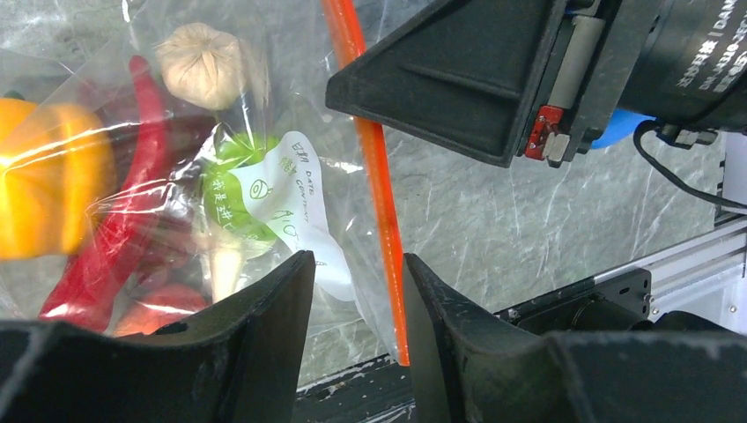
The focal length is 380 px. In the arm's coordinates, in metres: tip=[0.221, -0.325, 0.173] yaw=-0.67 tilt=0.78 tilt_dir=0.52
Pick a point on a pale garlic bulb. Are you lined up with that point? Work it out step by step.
Pale garlic bulb: at (201, 55)
Going straight down, the gripper lands at: (292, 200)
Offset right in the image ≈ -0.058 m
Offset up in the image ≈ 0.093 m
Image right, in the arm's axes = (cos(yaw), sin(yaw)) = (cos(-0.67), sin(-0.67)) = (0.784, -0.621)
Image up, in the arm's axes = (-sin(yaw), cos(yaw)) = (0.621, 0.784)
Move = offset right × image right + offset up × image up = -0.058 × (0.784, -0.621) + 0.093 × (0.621, 0.784) = (0.012, 0.109) m
Goal = tip + move = (0.221, -0.325) + (0.012, 0.109) = (0.233, -0.216) m
Length of the move = √(0.012² + 0.109²) = 0.110 m
Lined up (within 0.02 m)? 0.110 ≥ 0.02, so no
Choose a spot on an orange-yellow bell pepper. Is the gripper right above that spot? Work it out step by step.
Orange-yellow bell pepper: at (55, 147)
Going straight down, the gripper lands at: (292, 200)
Offset right in the image ≈ -0.126 m
Offset up in the image ≈ 0.042 m
Image right, in the arm's axes = (cos(yaw), sin(yaw)) = (cos(-0.67), sin(-0.67)) = (0.784, -0.621)
Image up, in the arm's axes = (-sin(yaw), cos(yaw)) = (0.621, 0.784)
Move = offset right × image right + offset up × image up = -0.126 × (0.784, -0.621) + 0.042 × (0.621, 0.784) = (-0.073, 0.111) m
Goal = tip + move = (0.221, -0.325) + (-0.073, 0.111) = (0.148, -0.214) m
Length of the move = √((-0.073)² + 0.111²) = 0.133 m
Lined up (within 0.02 m)? 0.133 ≥ 0.02, so no
